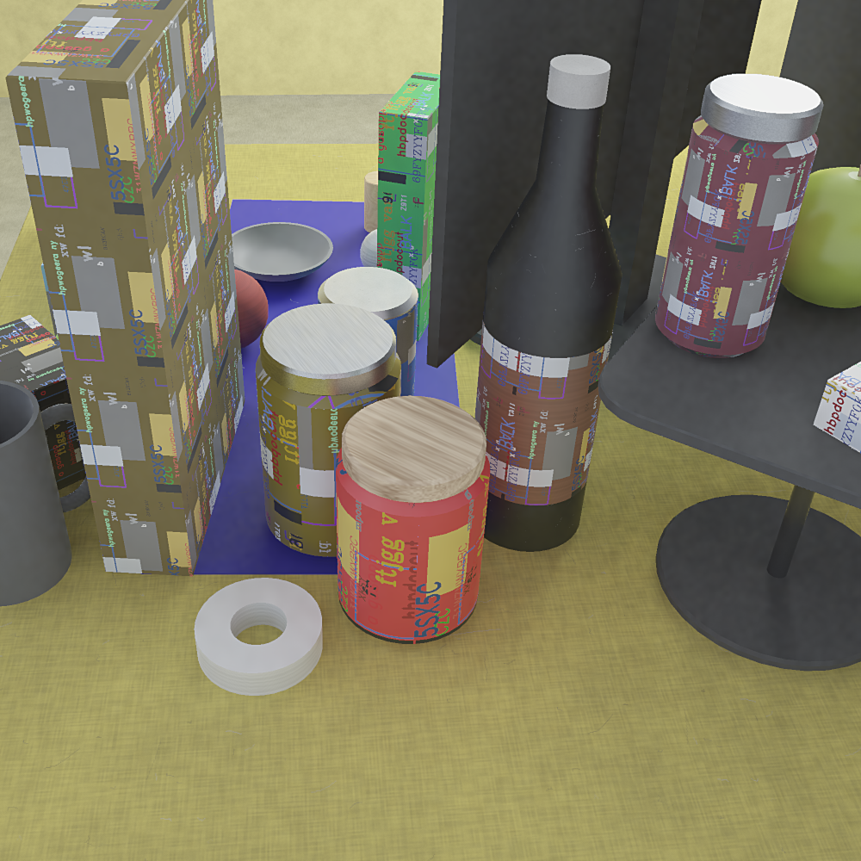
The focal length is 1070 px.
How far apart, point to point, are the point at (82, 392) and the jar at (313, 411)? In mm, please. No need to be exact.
The distance is about 125 mm.
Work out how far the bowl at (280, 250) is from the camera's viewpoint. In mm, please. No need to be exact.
983 mm.
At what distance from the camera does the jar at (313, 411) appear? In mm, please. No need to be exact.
That's 601 mm.
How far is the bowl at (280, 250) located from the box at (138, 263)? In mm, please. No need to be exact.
It's about 464 mm.
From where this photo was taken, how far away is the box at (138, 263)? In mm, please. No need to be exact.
The camera is 527 mm from the box at (138, 263).
